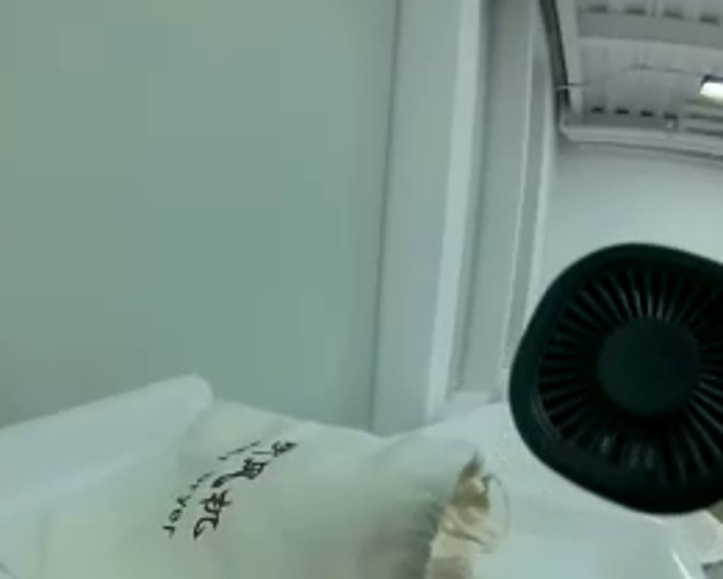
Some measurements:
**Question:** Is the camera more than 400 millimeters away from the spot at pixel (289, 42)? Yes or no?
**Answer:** Yes

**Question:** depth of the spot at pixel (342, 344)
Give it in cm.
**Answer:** Roughly 104.7 centimeters.

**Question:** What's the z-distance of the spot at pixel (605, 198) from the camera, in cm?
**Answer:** It's 365.0 centimeters away.

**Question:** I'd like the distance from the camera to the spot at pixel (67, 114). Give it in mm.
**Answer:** 444 millimeters or so.

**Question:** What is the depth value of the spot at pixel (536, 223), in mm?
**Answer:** 2740 millimeters or so.

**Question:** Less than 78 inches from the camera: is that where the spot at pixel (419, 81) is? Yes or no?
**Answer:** Yes

